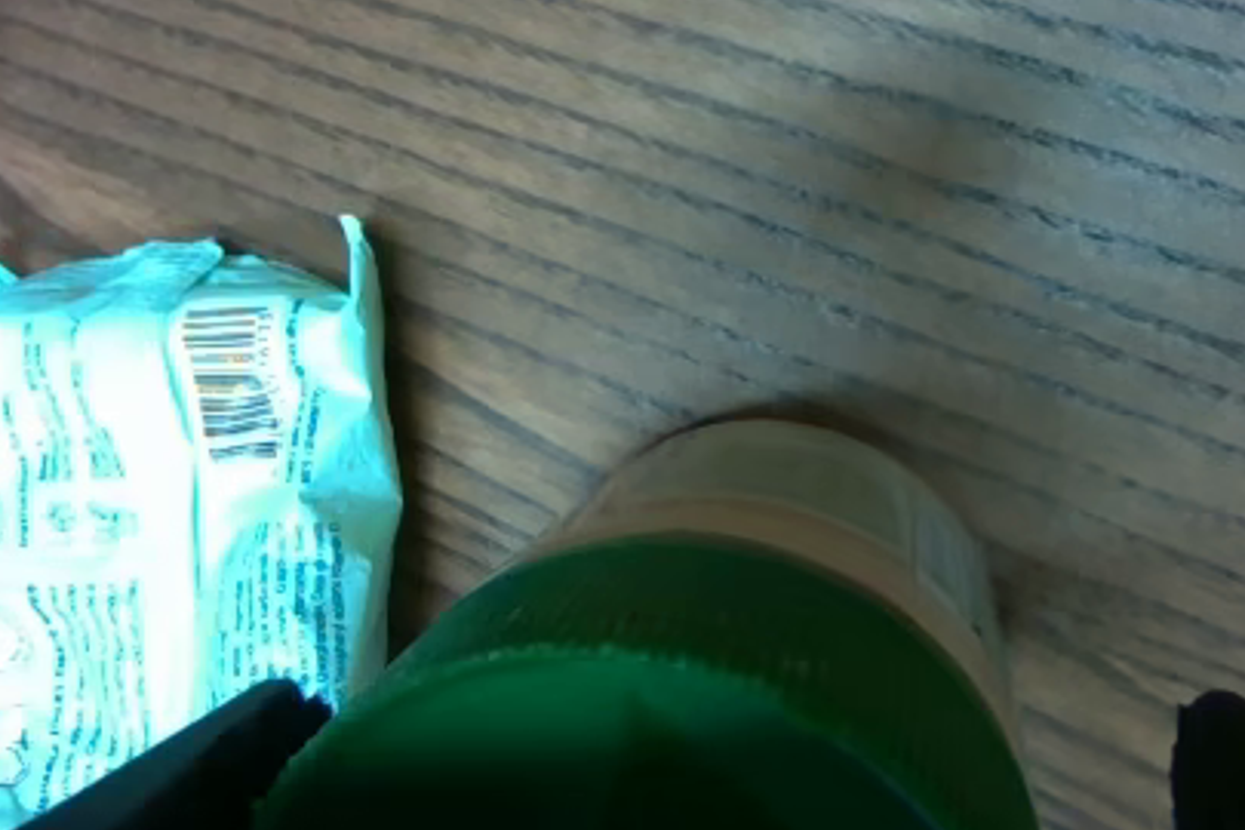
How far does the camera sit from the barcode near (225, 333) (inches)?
Approximately 5.5in
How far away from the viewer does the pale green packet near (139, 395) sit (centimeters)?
Approximately 14.2cm
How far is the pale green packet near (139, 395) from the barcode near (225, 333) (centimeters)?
Approximately 1.7cm
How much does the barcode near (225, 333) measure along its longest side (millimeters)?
Approximately 21mm
